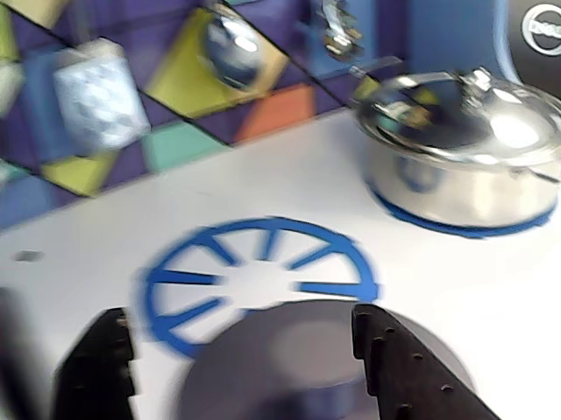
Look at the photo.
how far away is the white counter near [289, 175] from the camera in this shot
From the viewpoint of this photo, the white counter near [289, 175] is 32.1 centimeters away.
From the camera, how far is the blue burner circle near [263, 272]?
The estimated depth of the blue burner circle near [263, 272] from the camera is 24.5 centimeters.
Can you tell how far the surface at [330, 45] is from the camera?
The camera is separated from the surface at [330, 45] by 34.9 centimeters.
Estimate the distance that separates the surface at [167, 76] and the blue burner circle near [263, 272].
The estimated distance from the blue burner circle near [263, 272] to the surface at [167, 76] is 13.1 centimeters.
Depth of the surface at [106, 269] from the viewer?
The surface at [106, 269] lies at roughly 25.4 centimeters from the camera.
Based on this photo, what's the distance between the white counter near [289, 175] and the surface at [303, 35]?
The Euclidean distance from the white counter near [289, 175] to the surface at [303, 35] measures 9.1 centimeters.
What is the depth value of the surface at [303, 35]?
From the viewpoint of this photo, the surface at [303, 35] is 34.6 centimeters away.
